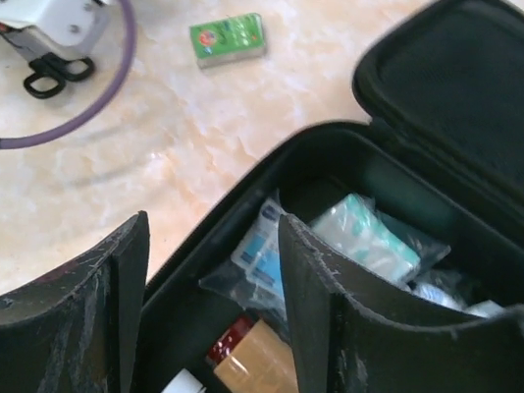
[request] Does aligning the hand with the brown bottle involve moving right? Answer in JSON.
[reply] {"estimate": true}
